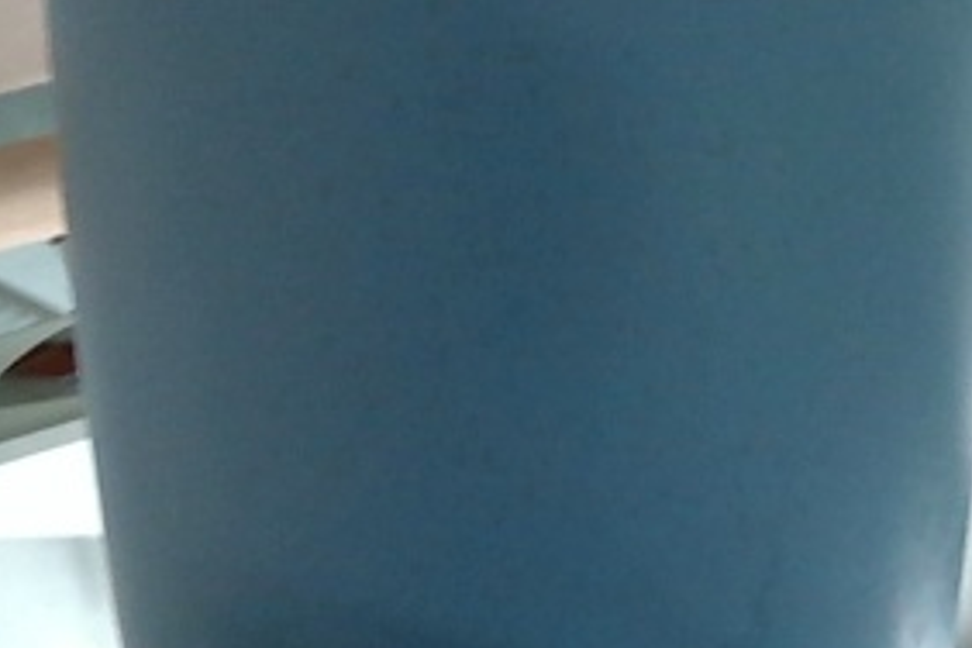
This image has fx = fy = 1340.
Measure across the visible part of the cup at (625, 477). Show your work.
Physical size ~ 6.3 cm
Endpoints: (98, 477), (970, 477)
Size in pixels = 970 - 98 = 872 px
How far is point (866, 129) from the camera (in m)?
0.082
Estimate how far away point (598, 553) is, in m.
0.083
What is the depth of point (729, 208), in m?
0.079
